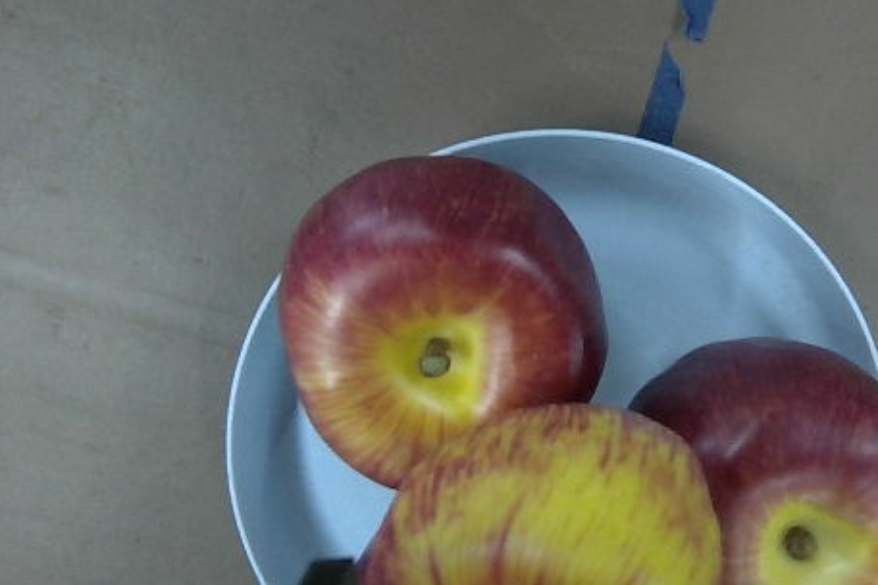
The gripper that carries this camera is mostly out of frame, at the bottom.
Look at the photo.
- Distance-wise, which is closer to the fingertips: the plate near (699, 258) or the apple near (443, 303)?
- The apple
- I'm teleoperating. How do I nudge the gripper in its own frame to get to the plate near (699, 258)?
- Right 1.0 inches, up 1.9 inches, forward 3.7 inches
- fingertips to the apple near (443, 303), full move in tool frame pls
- Left 1.4 inches, up 1.8 inches, forward 1.1 inches
